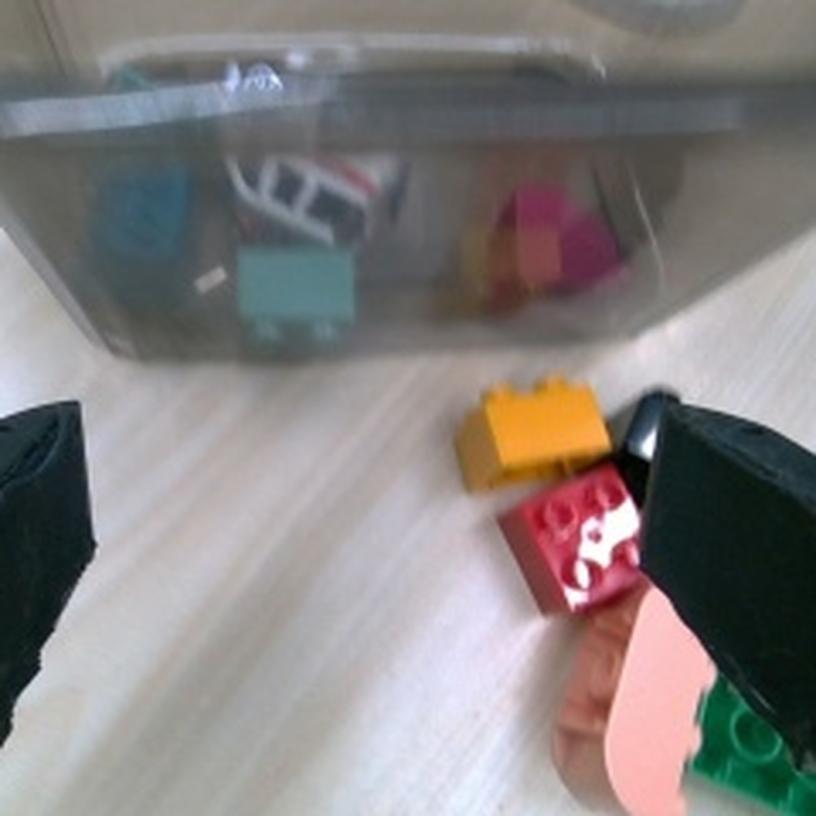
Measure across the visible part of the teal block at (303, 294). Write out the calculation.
True span: about 2.9 cm
Opposite edges: (239, 294), (355, 294)
Span in the image = 355 - 239 = 116 px
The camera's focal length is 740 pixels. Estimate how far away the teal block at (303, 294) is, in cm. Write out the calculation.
Depth = focal length * true span / span in the image = 740 * 2.9 / 116 = 18.5 cm
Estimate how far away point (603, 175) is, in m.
0.138
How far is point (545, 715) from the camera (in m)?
0.203
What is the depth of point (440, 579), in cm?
21.4
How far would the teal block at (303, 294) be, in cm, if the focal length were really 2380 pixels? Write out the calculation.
Depth = focal length * true span / span in the image = 2380 * 2.9 / 116 = 59.5 cm
